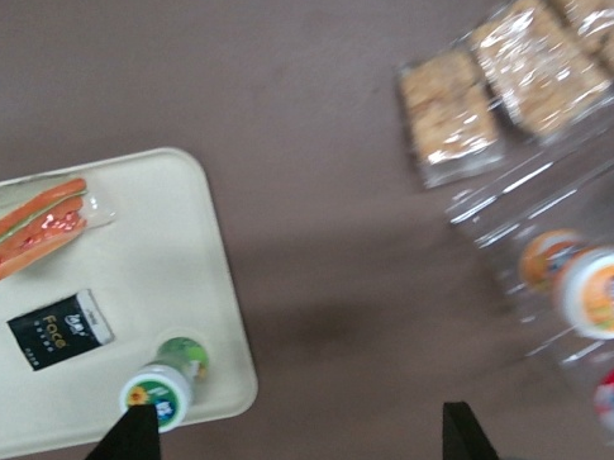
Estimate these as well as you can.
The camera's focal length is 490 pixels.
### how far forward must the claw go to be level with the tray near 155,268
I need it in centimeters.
30.6 centimeters

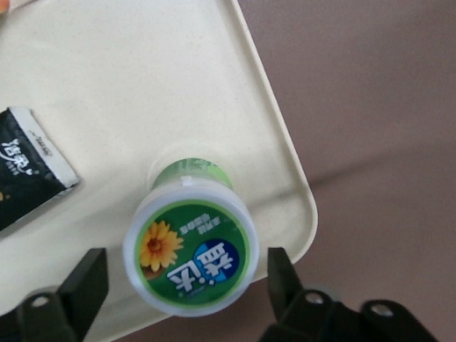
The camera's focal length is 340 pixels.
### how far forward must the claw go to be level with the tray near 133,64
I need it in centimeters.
6.2 centimeters

